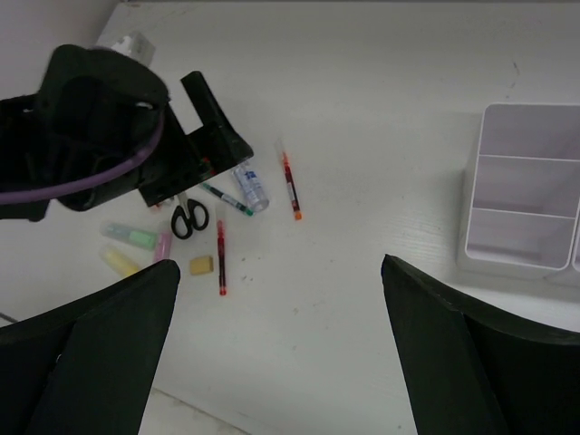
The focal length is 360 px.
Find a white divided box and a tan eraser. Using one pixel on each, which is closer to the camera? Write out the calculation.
White divided box: pixel (526, 199), depth ≈ 40.7 cm
Tan eraser: pixel (201, 265), depth ≈ 52.6 cm
Comparison: 40.7 < 52.6
Closer to the camera: white divided box
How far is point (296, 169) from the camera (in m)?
0.547
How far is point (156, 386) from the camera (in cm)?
49.4
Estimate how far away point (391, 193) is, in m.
0.495
